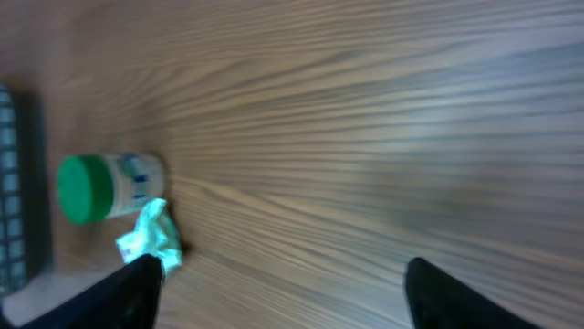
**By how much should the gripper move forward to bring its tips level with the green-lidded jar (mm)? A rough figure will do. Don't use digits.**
One hundred seventy millimetres

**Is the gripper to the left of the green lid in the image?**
No

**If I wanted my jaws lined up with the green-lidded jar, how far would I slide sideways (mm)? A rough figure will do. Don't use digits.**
Left one hundred seventy-one millimetres

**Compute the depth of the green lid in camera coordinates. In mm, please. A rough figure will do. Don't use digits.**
Two hundred sixty-seven millimetres

